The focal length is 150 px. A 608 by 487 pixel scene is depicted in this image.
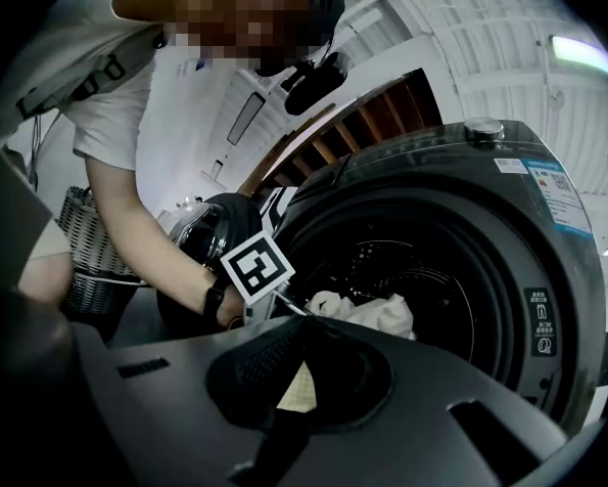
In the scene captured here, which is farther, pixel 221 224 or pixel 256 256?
pixel 221 224

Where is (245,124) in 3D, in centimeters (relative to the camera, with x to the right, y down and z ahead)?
(-86.4, -174.6, 185.0)

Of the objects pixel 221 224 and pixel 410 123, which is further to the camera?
pixel 410 123

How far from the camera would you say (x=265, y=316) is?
0.495ft

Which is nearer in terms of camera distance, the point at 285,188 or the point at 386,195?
the point at 386,195

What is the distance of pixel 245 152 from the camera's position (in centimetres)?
288.9

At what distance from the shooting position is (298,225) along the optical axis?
34.6cm

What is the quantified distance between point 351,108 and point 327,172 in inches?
49.70

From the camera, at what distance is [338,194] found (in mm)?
281

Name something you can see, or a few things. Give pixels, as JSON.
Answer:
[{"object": "white ribbed ceiling", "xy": [471, 38]}, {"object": "strip light", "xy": [583, 50]}]

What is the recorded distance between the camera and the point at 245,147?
2755 millimetres

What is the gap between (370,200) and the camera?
22.3 centimetres

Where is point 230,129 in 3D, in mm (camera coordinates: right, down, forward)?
(-1412, -2166, 2376)

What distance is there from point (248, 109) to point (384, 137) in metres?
1.75

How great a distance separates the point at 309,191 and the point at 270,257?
0.891ft

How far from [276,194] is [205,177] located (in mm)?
4986

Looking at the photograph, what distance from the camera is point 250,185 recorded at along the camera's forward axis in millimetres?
1660

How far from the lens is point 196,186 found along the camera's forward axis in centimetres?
428.6
